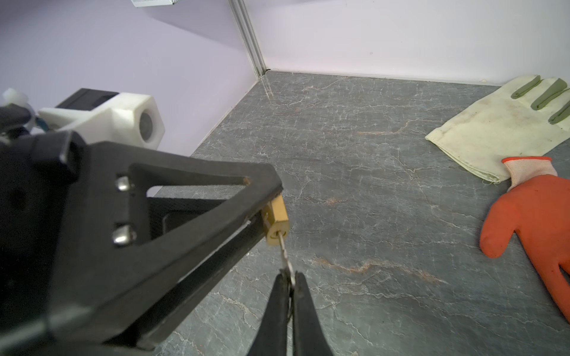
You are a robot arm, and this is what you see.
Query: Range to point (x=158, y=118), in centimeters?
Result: 15.1 centimeters
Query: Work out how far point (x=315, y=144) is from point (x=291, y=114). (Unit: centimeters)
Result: 13.3 centimeters
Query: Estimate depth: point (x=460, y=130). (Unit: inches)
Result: 14.3 inches
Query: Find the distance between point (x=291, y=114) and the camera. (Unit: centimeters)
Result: 54.2 centimeters
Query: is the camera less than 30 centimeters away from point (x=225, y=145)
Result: nope
